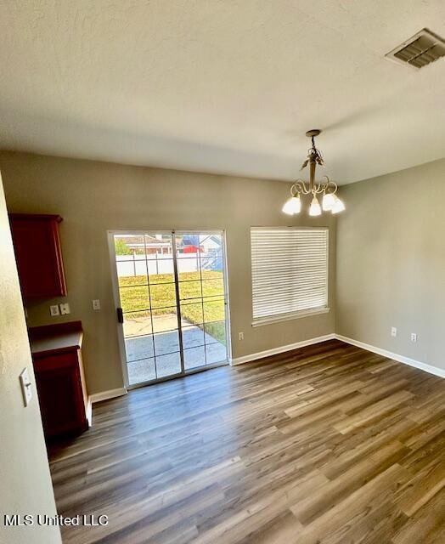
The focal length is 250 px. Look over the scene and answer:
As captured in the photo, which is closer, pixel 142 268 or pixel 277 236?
pixel 142 268

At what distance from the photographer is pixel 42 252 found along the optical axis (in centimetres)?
235

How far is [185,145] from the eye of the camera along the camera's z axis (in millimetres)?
2393

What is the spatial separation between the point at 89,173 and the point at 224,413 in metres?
2.96

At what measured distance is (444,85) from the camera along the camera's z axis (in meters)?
1.57

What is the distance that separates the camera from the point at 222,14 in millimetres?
1065

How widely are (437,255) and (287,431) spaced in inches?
110

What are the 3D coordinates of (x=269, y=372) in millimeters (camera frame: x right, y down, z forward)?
(647, 1380, 3377)

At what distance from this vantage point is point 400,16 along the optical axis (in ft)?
3.57

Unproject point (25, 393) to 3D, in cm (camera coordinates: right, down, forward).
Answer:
(-84, 51, 104)

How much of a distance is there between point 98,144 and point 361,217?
375 cm

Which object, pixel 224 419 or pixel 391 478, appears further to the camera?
pixel 224 419

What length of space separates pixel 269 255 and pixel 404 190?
2.00m

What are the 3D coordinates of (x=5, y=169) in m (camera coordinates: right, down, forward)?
(-2.11, -0.99, 2.39)

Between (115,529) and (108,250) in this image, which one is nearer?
(115,529)

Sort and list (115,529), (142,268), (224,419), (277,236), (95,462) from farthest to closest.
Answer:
(277,236) > (142,268) > (224,419) > (95,462) > (115,529)

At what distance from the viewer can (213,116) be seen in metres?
1.88

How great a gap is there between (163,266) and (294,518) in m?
2.58

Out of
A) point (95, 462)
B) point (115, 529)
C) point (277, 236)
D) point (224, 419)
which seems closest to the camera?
point (115, 529)

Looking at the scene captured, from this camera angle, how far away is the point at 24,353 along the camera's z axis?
3.63 feet

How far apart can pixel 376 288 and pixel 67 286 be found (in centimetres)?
420

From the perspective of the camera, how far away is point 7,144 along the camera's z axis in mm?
2219

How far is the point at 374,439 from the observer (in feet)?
7.11
